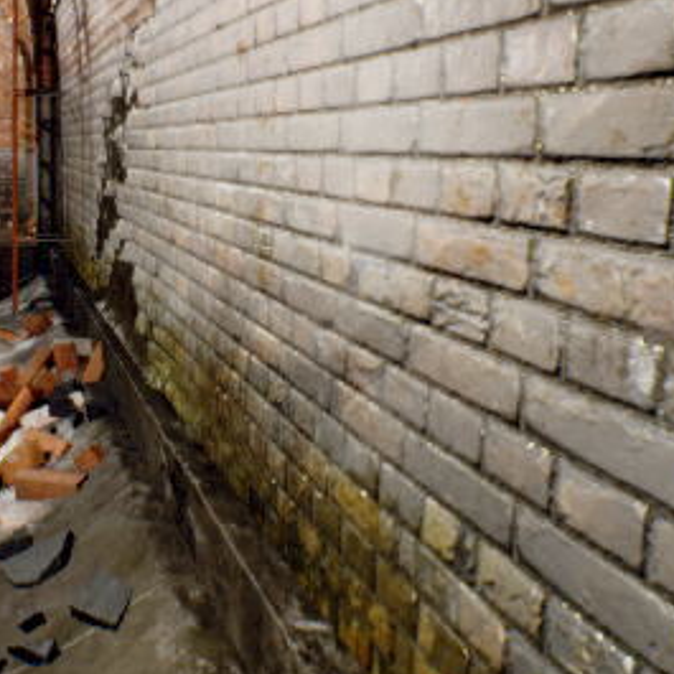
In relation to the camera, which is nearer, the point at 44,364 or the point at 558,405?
the point at 558,405

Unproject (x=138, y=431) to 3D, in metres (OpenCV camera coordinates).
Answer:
(-0.85, 0.38, 3.37)

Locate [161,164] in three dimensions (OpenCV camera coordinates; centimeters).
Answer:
(-74, -72, 325)

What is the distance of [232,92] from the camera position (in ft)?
7.56

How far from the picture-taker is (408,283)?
1465 millimetres

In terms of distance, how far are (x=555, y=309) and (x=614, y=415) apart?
153 mm

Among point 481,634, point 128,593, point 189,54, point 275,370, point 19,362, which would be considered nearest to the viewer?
point 481,634

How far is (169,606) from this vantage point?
7.63 ft

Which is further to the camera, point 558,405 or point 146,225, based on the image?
point 146,225

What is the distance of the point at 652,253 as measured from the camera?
0.97 m

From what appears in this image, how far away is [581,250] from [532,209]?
4.1 inches

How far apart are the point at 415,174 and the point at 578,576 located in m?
0.65

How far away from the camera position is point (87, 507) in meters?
3.02

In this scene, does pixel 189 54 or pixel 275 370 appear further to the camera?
pixel 189 54

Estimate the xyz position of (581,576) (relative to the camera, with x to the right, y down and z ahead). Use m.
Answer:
(0.28, 0.29, 1.13)

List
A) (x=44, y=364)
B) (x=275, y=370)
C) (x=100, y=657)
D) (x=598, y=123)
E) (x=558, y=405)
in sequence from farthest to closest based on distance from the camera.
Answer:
1. (x=44, y=364)
2. (x=100, y=657)
3. (x=275, y=370)
4. (x=558, y=405)
5. (x=598, y=123)

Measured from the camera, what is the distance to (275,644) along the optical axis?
6.19 feet

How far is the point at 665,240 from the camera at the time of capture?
3.14 feet

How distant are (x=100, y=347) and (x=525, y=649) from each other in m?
3.51

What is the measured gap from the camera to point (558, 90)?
3.54 ft

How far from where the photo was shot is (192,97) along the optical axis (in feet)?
8.97

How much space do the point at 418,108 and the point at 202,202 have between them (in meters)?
1.43

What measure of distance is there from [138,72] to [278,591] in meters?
2.48
